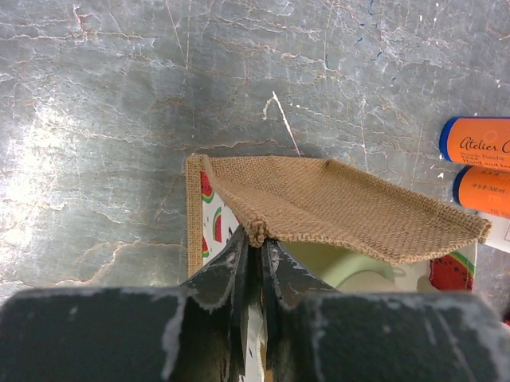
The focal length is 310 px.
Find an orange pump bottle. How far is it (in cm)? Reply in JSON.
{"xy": [475, 141], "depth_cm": 33.2}
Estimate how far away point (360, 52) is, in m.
0.29
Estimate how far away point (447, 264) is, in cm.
17.7
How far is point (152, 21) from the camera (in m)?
0.22
